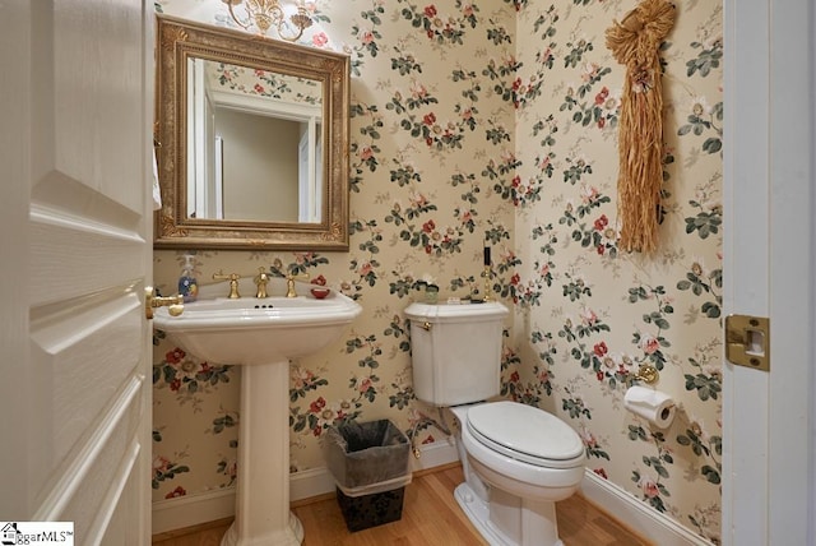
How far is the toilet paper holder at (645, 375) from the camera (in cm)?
132.1
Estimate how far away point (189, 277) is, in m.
1.306
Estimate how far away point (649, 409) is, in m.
1.230
